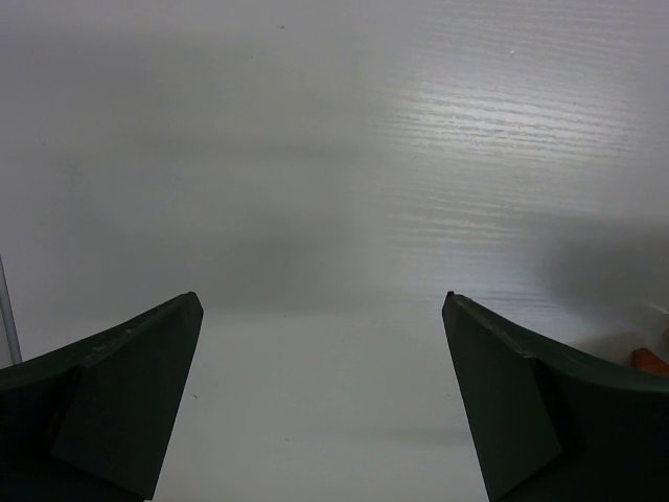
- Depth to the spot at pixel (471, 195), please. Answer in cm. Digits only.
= 23.2
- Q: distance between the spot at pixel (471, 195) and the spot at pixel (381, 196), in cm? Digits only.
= 5.2
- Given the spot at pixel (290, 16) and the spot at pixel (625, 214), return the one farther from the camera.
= spot at pixel (625, 214)
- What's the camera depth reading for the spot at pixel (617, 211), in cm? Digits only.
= 23.8
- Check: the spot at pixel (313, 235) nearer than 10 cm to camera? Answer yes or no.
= no
